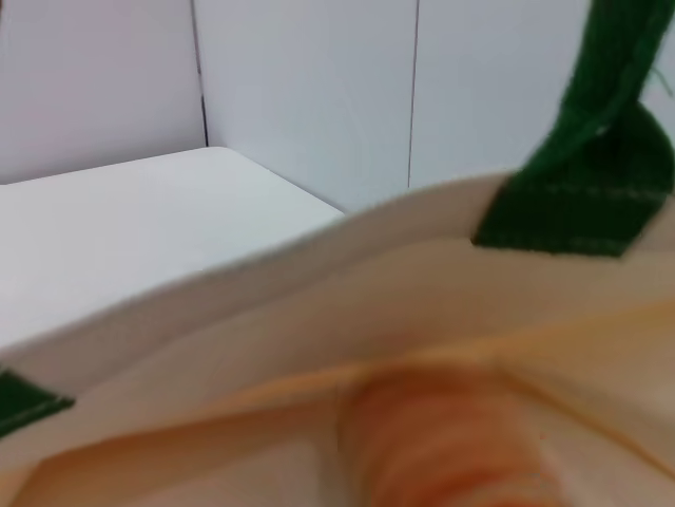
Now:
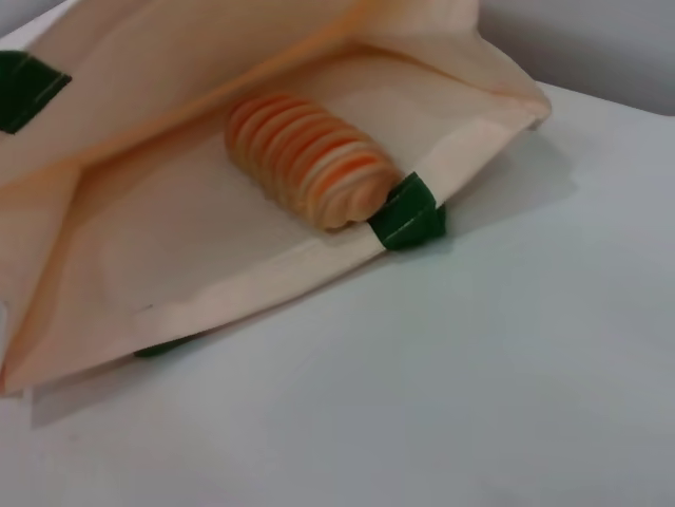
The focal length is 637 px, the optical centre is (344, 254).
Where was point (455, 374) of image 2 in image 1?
out of view
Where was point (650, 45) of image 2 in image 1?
out of view
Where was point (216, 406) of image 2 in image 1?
out of view
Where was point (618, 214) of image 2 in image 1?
out of view
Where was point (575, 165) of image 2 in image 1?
out of view
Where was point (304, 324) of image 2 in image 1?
out of view
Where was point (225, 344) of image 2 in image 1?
out of view
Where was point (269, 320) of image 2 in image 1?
out of view
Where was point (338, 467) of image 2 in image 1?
out of view
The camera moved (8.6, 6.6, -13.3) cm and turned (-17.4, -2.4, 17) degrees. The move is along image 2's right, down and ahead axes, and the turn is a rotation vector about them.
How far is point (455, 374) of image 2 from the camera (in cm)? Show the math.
In image 1: out of view, so can't triangulate
Depth: about 27.7 cm
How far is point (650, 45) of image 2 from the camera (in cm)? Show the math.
In image 1: out of view, so can't triangulate
Depth: about 39.3 cm
